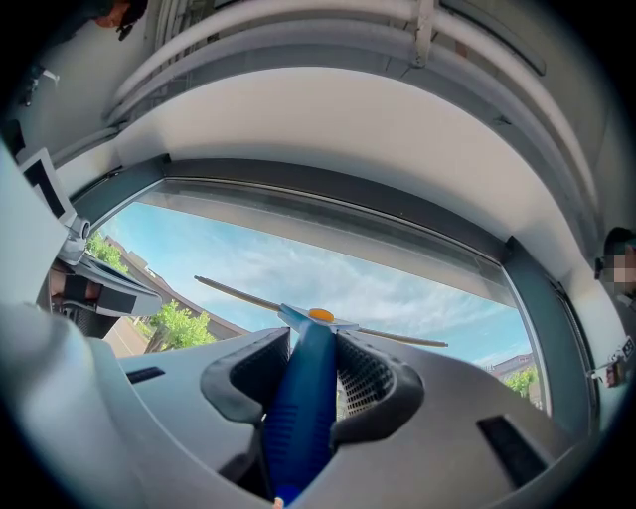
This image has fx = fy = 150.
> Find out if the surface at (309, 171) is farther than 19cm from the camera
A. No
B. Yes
B. Yes
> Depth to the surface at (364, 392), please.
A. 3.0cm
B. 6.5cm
B. 6.5cm
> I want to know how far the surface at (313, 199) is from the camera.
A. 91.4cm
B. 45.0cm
B. 45.0cm
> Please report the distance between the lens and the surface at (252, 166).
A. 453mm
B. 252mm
A. 453mm
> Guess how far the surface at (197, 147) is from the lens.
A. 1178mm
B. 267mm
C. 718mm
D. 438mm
D. 438mm
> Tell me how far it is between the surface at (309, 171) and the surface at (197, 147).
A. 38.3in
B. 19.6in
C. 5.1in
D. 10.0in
B. 19.6in
